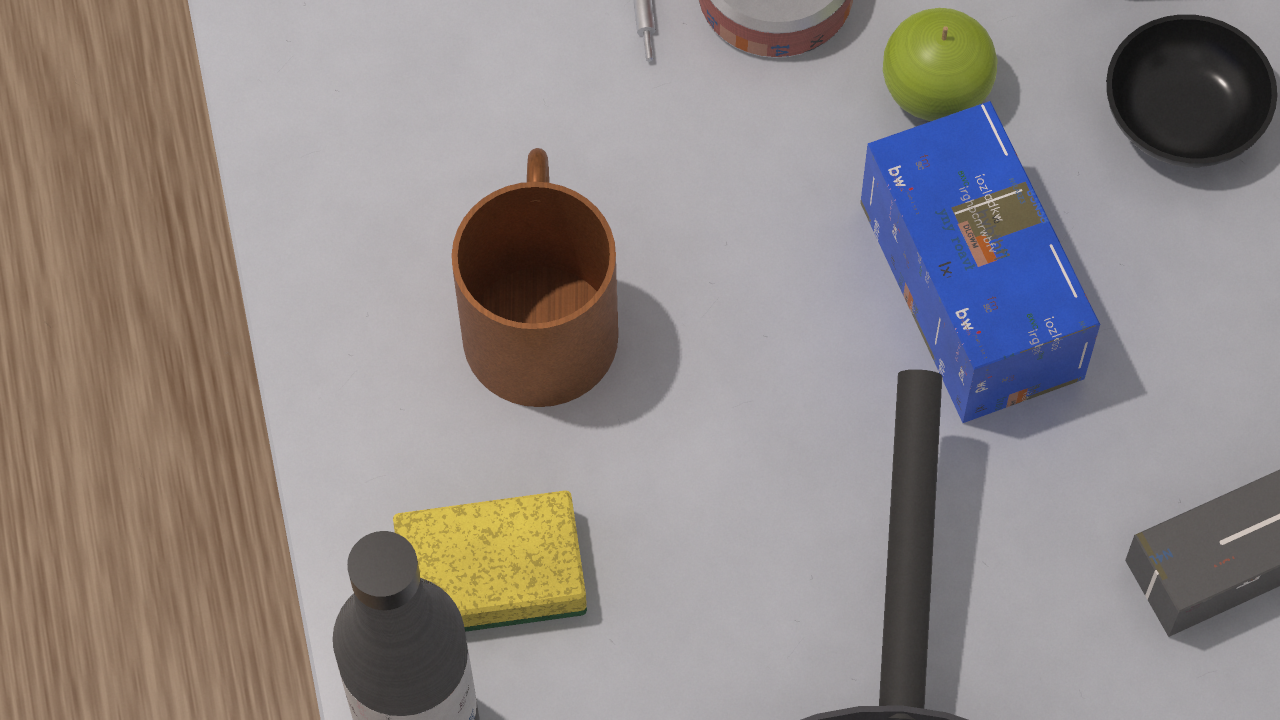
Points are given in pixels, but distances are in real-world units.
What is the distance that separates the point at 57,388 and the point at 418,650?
3.927 ft

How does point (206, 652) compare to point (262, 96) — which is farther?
point (206, 652)

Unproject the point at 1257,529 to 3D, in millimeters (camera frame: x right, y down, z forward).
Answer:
(304, 83, 1593)

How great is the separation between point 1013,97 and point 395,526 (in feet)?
1.353

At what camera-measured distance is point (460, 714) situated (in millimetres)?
1514

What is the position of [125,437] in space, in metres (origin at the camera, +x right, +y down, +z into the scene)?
(-0.406, 0.061, 2.550)

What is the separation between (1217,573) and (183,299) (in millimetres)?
1216

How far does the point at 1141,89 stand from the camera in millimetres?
1732

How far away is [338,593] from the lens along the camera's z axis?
162.1cm

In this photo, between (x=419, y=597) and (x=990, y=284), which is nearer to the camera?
(x=419, y=597)

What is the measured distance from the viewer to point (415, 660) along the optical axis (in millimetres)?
1436

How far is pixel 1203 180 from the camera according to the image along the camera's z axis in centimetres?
171.4

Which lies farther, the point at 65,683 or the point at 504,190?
the point at 65,683

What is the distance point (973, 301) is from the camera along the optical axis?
1.610 metres

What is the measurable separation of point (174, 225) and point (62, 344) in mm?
135

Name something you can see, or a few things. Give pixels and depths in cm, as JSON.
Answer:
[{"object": "bowl", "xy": [1191, 90], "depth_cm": 173.2}, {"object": "sponge", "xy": [502, 558], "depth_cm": 160.0}]

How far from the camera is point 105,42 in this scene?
269.9 centimetres

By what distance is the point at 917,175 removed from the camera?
5.380 ft
